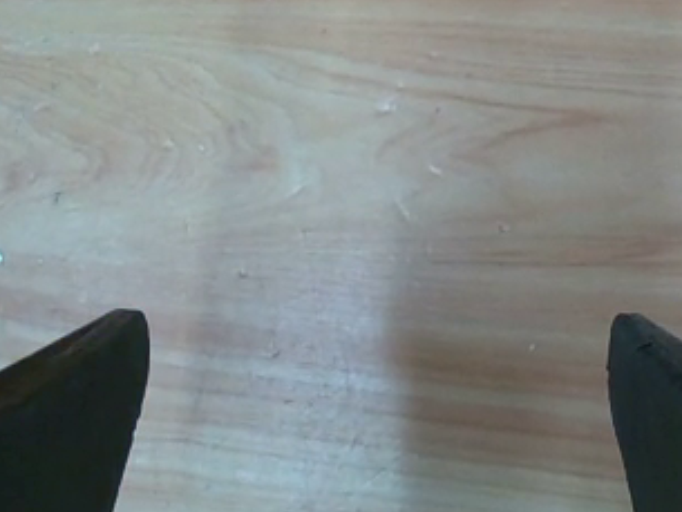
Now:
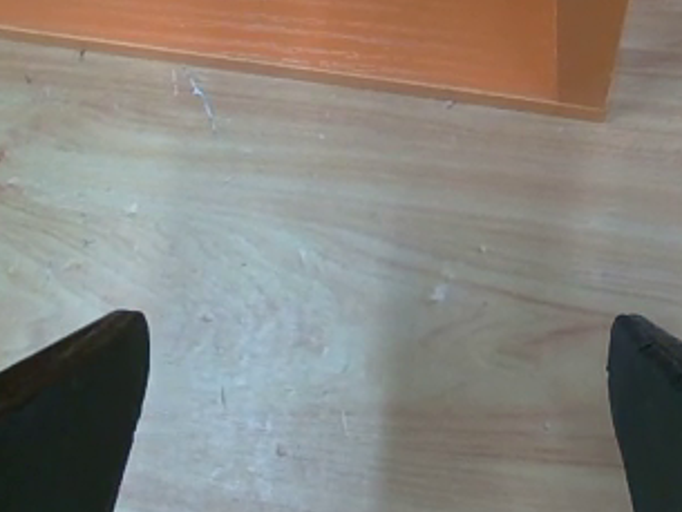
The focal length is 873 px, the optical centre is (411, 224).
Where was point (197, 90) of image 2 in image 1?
out of view
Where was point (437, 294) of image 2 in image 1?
[389, 104]
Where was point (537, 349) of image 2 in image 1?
[492, 152]
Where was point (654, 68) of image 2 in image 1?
out of view
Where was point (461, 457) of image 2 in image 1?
[419, 265]
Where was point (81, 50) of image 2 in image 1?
out of view
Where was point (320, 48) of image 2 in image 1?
out of view
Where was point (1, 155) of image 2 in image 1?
out of view
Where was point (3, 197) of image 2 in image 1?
out of view
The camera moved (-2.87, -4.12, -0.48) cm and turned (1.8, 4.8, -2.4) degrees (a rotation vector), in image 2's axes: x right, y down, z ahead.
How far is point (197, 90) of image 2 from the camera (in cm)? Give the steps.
Match in image 1: out of view, so can't triangulate
Depth by eye ~ 24.0 cm
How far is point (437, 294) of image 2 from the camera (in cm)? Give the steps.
Match in image 1: (389, 104)
Lens distortion: small
Corrected for the turn = (389, 104) rotated by (-1.8, -4.8, 2.4) degrees = (320, 129)
Shift in y = 129 - 294 = -165 px
Pixels from centre = 129 - 224 = -95 px
Depth = (focal length * move down - pixels from centre * move ahead) / shift = (873 * (-4.12) - (-95) * (-0.48)) / (-165) = (-3596.76 - 45.6) / (-165) = -3642.36 / (-165) = 22.1 cm
